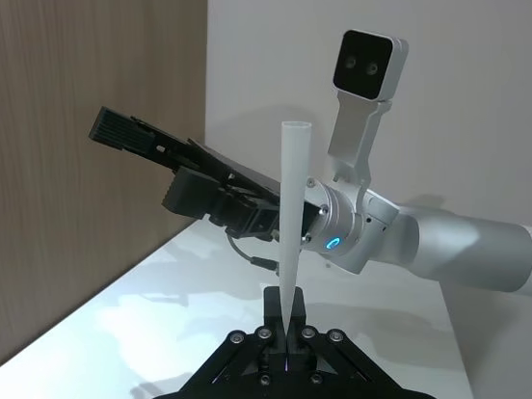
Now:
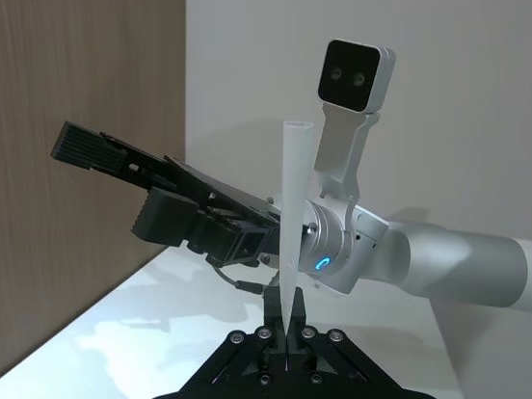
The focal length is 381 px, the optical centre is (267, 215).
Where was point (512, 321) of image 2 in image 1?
[524, 309]
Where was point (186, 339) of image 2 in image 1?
[203, 313]
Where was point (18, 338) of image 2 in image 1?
[50, 306]
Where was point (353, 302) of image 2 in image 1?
[363, 282]
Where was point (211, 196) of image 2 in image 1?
[230, 176]
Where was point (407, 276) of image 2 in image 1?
[415, 259]
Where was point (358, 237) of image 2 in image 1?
[368, 220]
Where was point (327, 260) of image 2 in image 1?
[337, 240]
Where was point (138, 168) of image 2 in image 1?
[164, 149]
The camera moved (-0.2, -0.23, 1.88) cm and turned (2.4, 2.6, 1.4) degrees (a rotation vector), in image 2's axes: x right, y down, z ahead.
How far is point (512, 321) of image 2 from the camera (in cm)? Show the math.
In image 1: (524, 309)
Lens distortion: small
Corrected for the turn = (524, 309) rotated by (-2.4, -2.6, -1.4) degrees = (504, 317)
Shift in x = 504 − 512 = -8 px, too small to triangulate
Depth ≈ 77.3 cm
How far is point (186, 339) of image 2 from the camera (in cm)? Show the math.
In image 1: (203, 313)
Lens distortion: small
Corrected for the turn = (203, 313) rotated by (-2.4, -2.6, -1.4) degrees = (187, 333)
Shift in y = 333 − 339 = -6 px, too small to triangulate
Depth ≈ 49.5 cm
